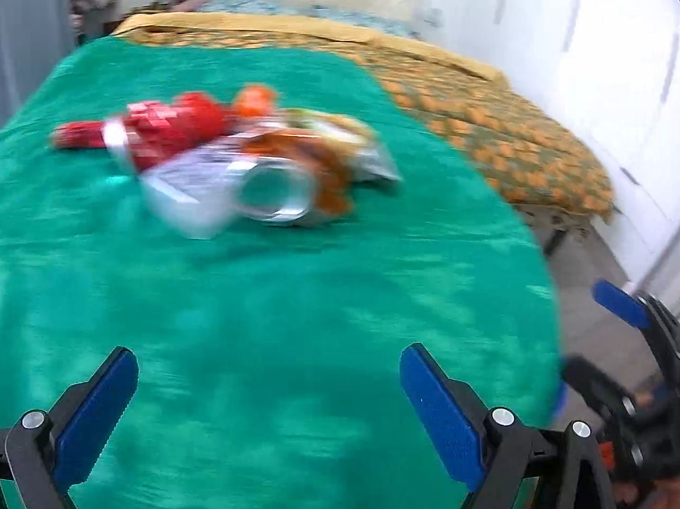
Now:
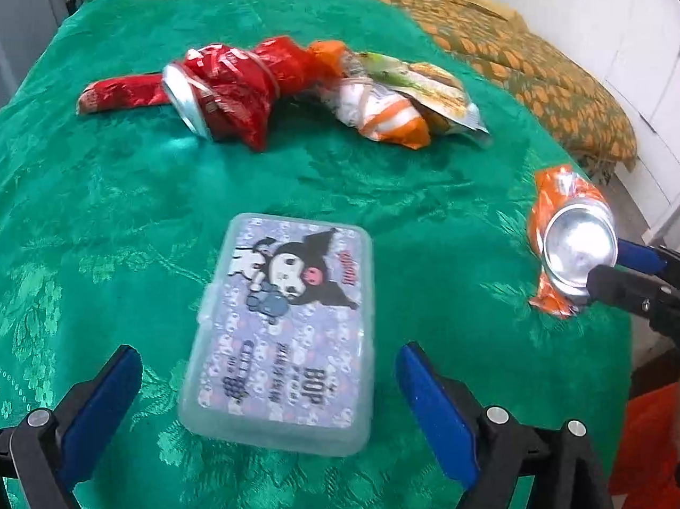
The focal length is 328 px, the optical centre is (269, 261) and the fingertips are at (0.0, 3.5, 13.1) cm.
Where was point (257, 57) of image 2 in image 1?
[185, 113]
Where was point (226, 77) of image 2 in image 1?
[158, 128]
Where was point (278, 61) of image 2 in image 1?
[201, 117]
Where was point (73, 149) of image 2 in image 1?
[42, 175]
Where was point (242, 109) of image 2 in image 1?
[167, 154]
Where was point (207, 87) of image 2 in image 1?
[140, 136]
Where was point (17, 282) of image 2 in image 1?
out of view
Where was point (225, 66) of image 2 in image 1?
[159, 119]
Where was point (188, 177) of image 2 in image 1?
[115, 205]
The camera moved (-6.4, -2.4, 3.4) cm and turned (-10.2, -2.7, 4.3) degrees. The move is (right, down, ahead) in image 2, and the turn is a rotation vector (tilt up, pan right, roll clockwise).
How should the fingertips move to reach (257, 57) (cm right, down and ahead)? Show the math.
Same point in image 1: (185, 113)
Lens distortion: too large to triangulate
Depth ~ 18.2 cm
Right of the camera ~ -0.8 cm
Down from the camera ~ -13.3 cm
From the fingertips = (right, down, depth) - fingertips = (-0.8, -13.3, 18.2) - (0.0, 3.5, 13.1) = (-0.8, -16.8, 5.1) cm
Would closing now pinch that exact spot? no
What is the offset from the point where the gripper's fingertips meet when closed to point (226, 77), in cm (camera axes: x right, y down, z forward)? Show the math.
Same point in image 1: (158, 128)
Lens distortion: too large to triangulate
Depth ~ 18.9 cm
Right of the camera ~ -2.8 cm
Down from the camera ~ -12.1 cm
From the fingertips = (right, down, depth) - fingertips = (-2.8, -12.1, 18.9) - (0.0, 3.5, 13.1) = (-2.8, -15.6, 5.8) cm
Would closing now pinch that exact spot? no
